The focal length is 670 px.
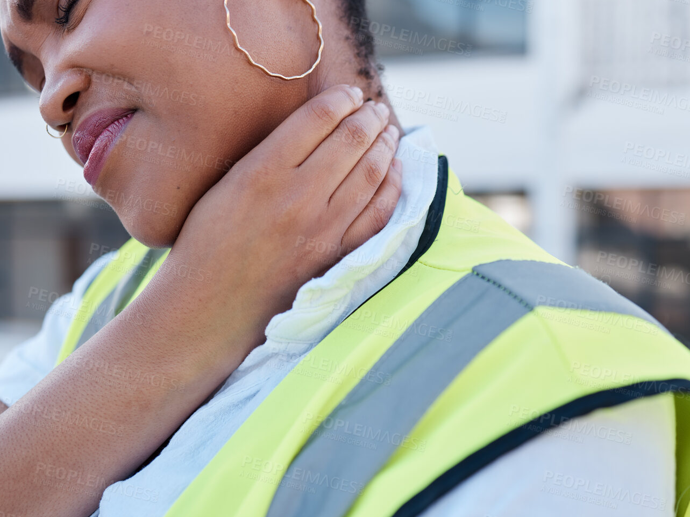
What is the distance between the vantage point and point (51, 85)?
101 cm

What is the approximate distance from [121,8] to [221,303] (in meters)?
0.43

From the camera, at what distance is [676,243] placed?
6.61 metres

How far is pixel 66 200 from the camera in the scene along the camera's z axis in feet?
29.8

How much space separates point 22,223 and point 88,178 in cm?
932

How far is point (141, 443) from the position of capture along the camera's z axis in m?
0.90

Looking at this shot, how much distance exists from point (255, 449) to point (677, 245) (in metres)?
6.76

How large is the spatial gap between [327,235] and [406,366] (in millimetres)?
252

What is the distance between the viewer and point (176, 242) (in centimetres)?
100

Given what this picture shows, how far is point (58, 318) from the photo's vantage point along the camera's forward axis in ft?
4.74

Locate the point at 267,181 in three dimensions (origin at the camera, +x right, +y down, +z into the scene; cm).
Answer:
(-11, -11, 93)

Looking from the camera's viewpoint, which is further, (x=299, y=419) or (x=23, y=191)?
(x=23, y=191)

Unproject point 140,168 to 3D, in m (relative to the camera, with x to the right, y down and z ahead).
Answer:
(-0.30, -0.13, 0.99)

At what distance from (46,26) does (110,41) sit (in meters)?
0.13

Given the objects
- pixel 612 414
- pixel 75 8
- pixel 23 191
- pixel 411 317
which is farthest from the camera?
pixel 23 191

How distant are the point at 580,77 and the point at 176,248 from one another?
6.54m

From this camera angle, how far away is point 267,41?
98 cm

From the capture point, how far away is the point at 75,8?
3.16 ft

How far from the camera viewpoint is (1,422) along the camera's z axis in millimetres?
909

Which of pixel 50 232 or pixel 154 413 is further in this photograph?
pixel 50 232

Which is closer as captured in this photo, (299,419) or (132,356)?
(299,419)

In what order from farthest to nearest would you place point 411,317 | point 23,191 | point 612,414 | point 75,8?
1. point 23,191
2. point 75,8
3. point 411,317
4. point 612,414

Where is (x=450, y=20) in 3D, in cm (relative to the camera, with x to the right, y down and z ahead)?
(115, -261, 736)
